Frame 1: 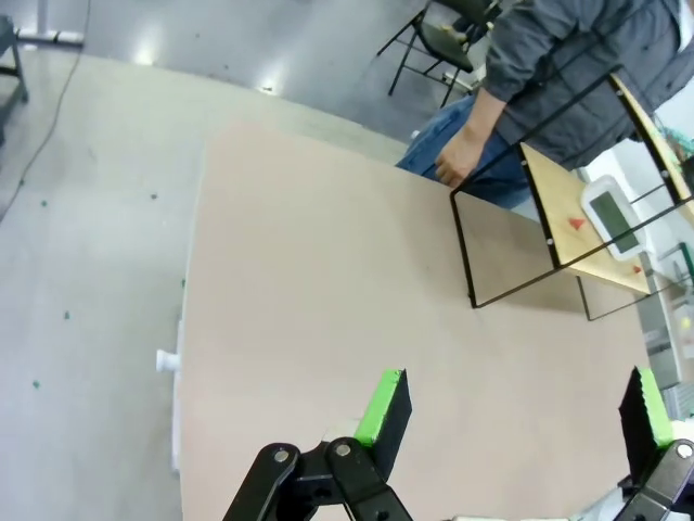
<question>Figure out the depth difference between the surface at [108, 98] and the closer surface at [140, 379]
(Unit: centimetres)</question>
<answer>about 23.6 centimeters</answer>
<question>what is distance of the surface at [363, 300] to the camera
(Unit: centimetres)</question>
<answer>about 54.8 centimeters</answer>
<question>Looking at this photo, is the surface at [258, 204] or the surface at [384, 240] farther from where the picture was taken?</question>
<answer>the surface at [384, 240]</answer>
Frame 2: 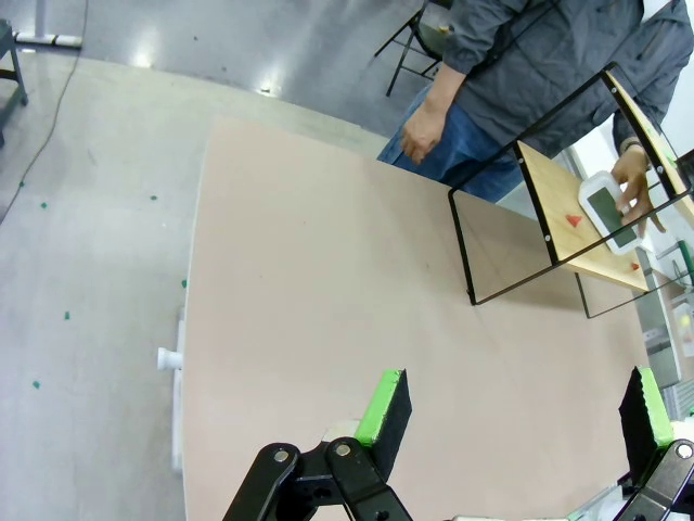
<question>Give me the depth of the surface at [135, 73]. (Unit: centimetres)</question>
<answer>about 130.7 centimeters</answer>
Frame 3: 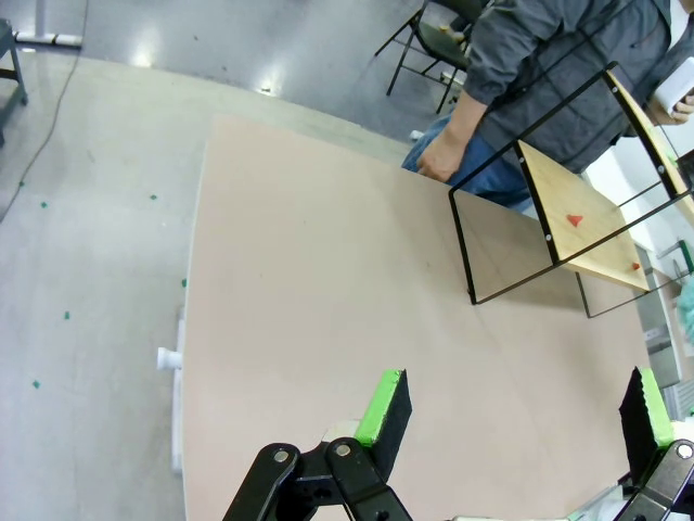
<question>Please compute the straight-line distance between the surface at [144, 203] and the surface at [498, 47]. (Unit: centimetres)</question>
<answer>about 111.9 centimeters</answer>
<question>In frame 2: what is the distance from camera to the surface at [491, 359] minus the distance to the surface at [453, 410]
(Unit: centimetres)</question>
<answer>about 8.5 centimeters</answer>
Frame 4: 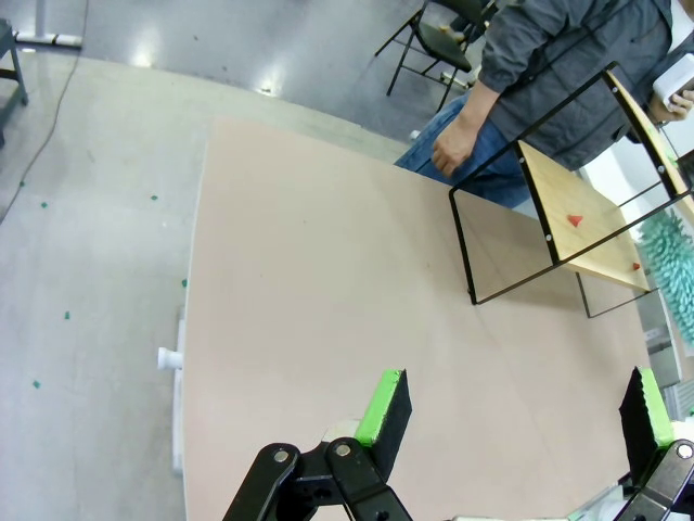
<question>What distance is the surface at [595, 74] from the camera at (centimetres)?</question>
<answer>about 53.5 centimeters</answer>
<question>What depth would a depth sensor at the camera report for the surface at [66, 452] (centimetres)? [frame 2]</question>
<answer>about 76.1 centimeters</answer>
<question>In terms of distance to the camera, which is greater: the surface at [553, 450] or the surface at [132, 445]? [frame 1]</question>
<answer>the surface at [132, 445]</answer>
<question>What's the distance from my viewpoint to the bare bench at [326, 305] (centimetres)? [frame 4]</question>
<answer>about 51.4 centimeters</answer>
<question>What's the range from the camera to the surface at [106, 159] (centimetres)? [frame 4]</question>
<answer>about 112.2 centimeters</answer>
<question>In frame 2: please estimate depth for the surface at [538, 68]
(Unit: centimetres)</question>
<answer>about 61.9 centimeters</answer>
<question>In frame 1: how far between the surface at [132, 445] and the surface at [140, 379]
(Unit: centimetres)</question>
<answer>about 18.7 centimeters</answer>
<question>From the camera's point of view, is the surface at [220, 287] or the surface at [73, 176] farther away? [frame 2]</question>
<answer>the surface at [73, 176]</answer>
